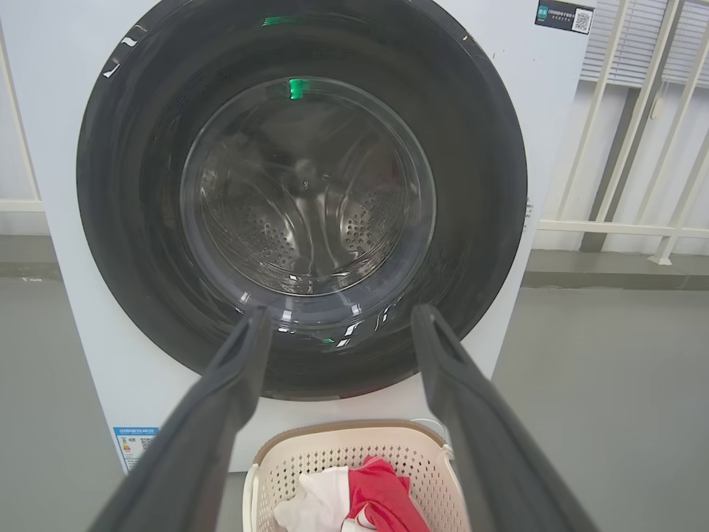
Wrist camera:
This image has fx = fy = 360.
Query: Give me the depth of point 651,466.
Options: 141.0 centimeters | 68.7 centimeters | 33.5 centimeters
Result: 68.7 centimeters
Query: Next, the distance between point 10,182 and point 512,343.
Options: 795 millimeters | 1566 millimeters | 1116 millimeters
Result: 1566 millimeters
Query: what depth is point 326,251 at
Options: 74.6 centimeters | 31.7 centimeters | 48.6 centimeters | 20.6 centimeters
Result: 48.6 centimeters
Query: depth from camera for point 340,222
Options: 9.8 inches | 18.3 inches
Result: 18.3 inches
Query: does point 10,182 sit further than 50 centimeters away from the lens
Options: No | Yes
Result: Yes
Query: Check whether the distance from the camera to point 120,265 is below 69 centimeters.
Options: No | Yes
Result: Yes
